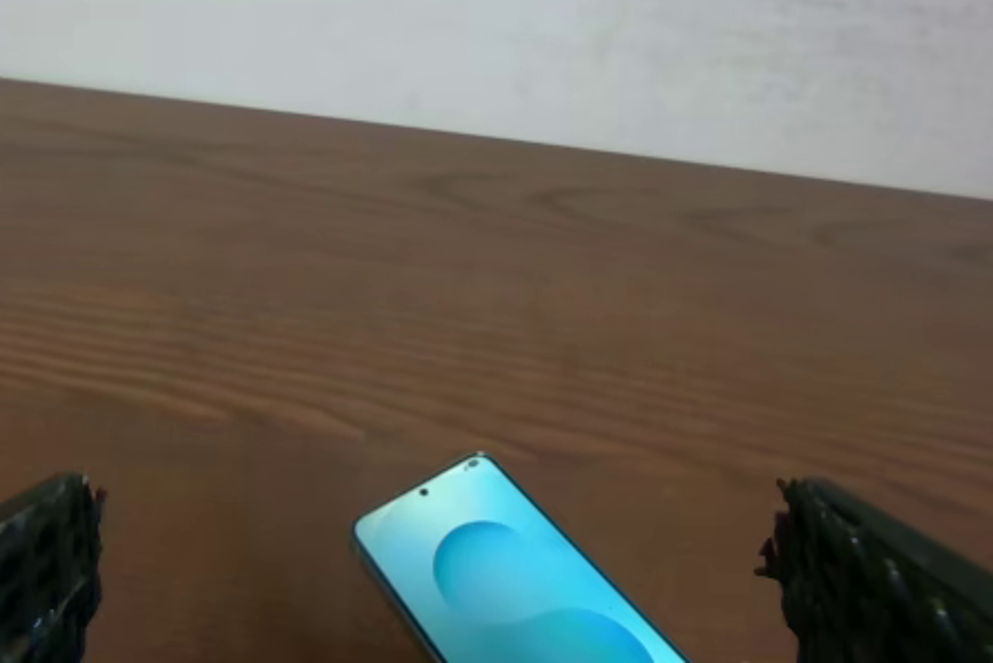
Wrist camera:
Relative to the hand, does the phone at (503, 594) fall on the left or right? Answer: right
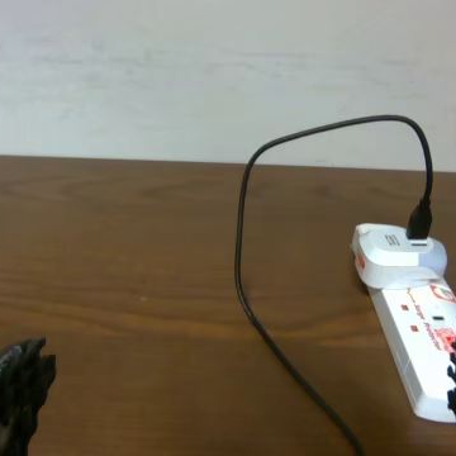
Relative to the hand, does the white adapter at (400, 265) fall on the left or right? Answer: right
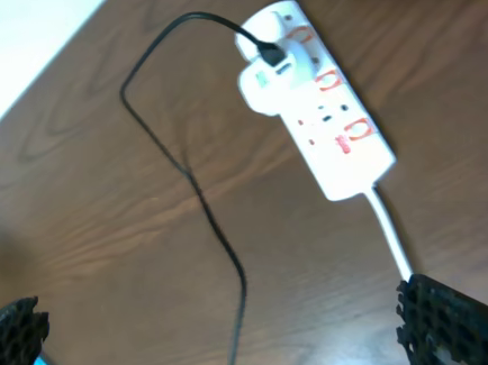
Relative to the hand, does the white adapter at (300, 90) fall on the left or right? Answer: right
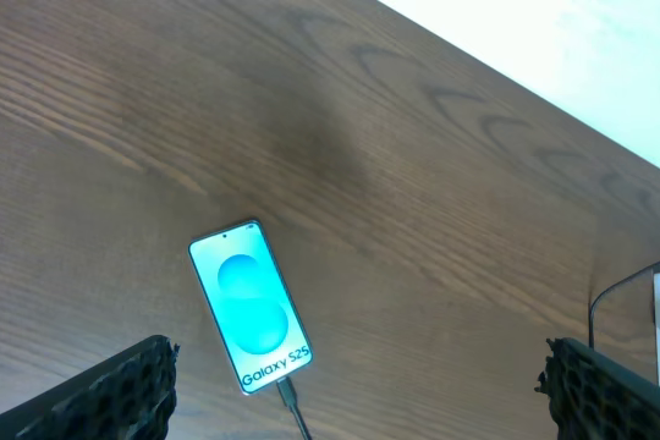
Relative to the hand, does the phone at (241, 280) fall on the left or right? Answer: left
